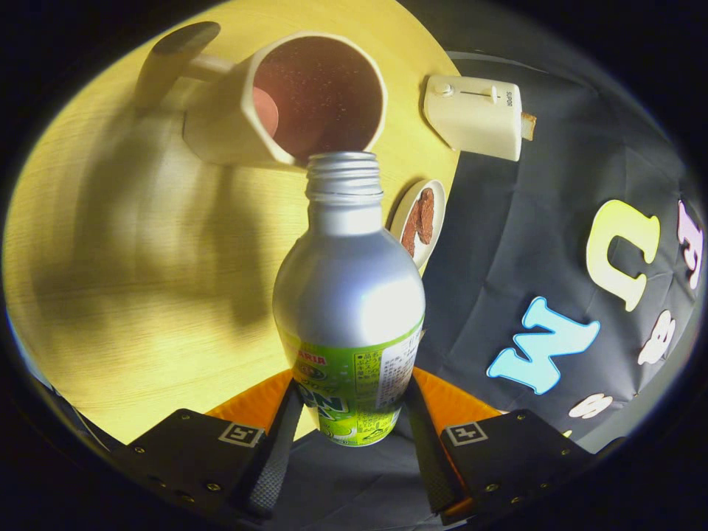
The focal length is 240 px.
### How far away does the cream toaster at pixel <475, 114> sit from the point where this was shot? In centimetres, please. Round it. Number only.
27

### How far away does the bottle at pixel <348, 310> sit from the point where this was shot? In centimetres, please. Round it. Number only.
8

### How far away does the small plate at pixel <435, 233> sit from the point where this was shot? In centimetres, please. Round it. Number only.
57

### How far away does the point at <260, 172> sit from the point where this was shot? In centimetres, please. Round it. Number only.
20

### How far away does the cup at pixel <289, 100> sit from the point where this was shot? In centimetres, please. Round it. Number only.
15

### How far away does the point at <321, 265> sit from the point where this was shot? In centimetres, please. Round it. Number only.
8

